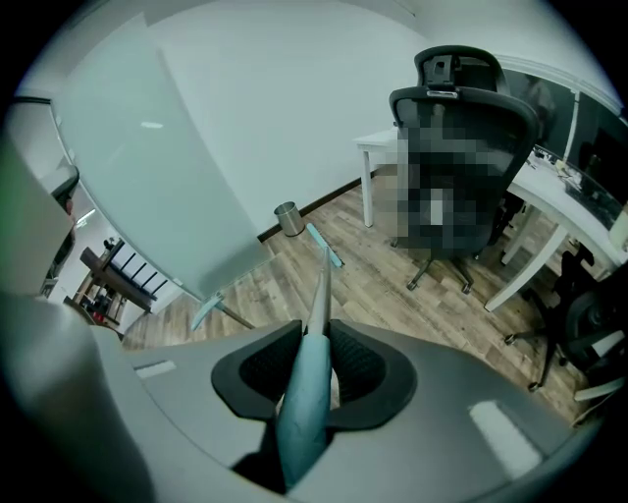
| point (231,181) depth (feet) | 3.8 |
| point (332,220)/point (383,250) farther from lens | point (332,220) |
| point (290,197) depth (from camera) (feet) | 5.1 |
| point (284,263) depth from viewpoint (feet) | 4.3 |
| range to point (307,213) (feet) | 5.8 |
